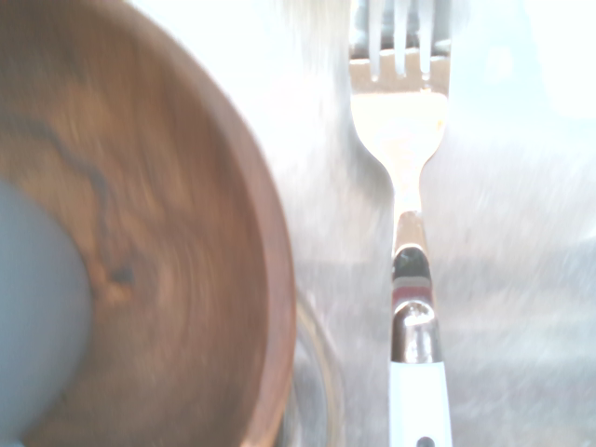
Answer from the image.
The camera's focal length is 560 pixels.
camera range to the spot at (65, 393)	14.3 cm.
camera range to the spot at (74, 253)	14.4 cm.
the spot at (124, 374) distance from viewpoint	14.4 cm.
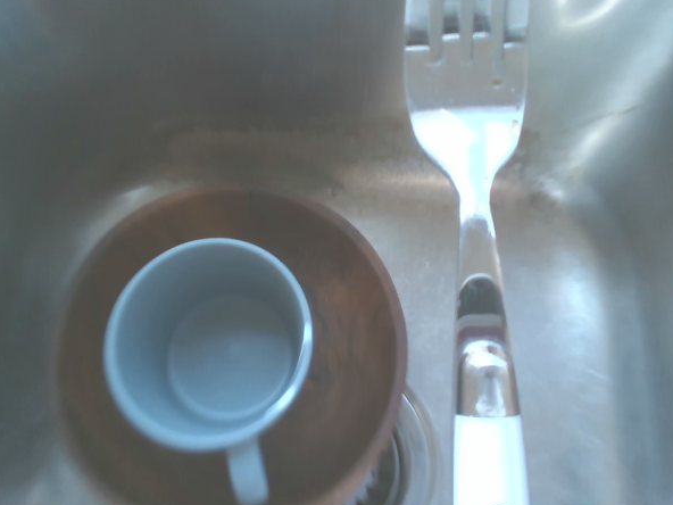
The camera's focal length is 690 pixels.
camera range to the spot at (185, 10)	34.2 cm.
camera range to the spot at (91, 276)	33.8 cm.
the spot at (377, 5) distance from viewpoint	34.1 cm.
